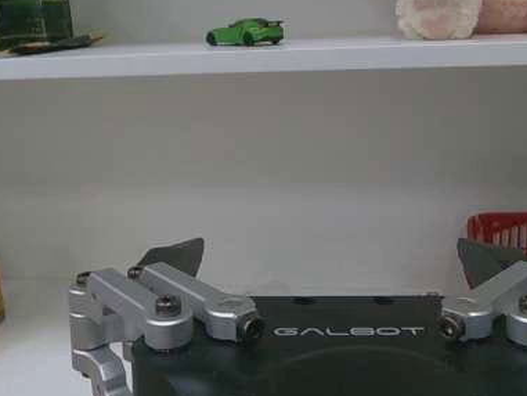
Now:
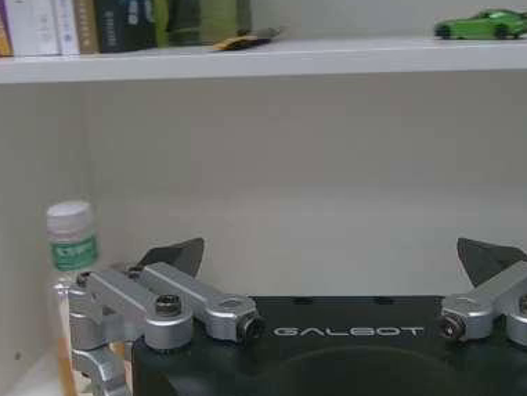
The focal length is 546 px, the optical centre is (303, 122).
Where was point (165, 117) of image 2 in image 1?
[23, 115]
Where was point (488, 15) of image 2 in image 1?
[242, 24]
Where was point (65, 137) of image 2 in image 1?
out of view
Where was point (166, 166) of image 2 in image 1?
[27, 162]
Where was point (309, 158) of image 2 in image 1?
[152, 154]
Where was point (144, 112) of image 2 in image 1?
[4, 111]
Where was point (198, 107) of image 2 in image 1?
[52, 106]
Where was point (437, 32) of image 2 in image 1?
[207, 39]
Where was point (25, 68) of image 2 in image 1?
out of view
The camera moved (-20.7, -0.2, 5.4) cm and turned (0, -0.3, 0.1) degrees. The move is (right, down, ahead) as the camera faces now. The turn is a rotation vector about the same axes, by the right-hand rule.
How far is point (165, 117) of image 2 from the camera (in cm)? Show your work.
Match in image 1: (23, 115)
Lens distortion: small
Corrected for the turn = (23, 115) rotated by (0, 0.3, -0.1) degrees = (27, 116)
Parallax in x = 27 - 165 = -138 px
Pixels from centre = 27 - 303 = -276 px
Depth = (focal length * move right - pixels from centre * move ahead) / parallax = (546 * (-20.7) - (-276) * 5.4) / (-138) = (-11302.2 - (-1490.4)) / (-138) = -9811.8 / (-138) = 71.1 cm
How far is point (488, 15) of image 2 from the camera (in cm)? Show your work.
Match in image 1: (242, 24)
Lens distortion: small
Corrected for the turn = (242, 24) rotated by (0, 0.3, -0.1) degrees = (245, 24)
Parallax in x = 245 - 488 = -243 px
Pixels from centre = 245 - 303 = -58 px
Depth = (focal length * move right - pixels from centre * move ahead) / parallax = (546 * (-20.7) - (-58) * 5.4) / (-243) = (-11302.2 - (-313.2)) / (-243) = -10989 / (-243) = 45.2 cm
